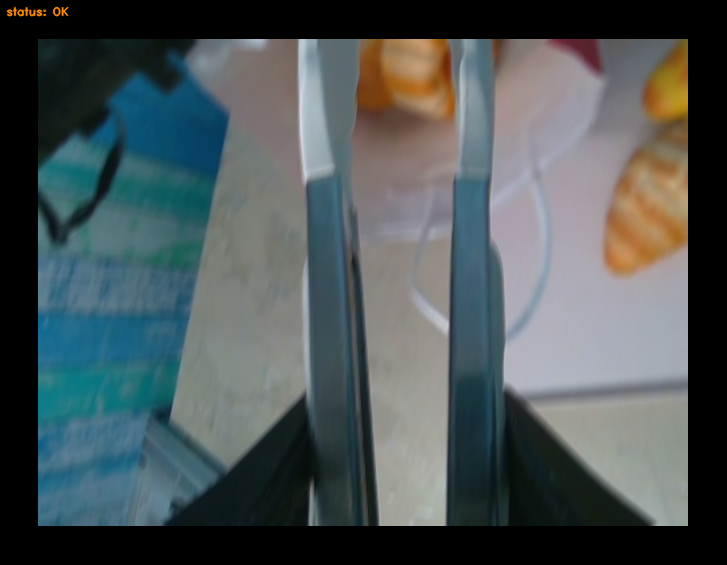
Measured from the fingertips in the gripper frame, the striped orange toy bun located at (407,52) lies 0.00 m to the left, 0.06 m up and 0.29 m forward.
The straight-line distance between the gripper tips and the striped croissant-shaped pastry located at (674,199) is 0.26 m.
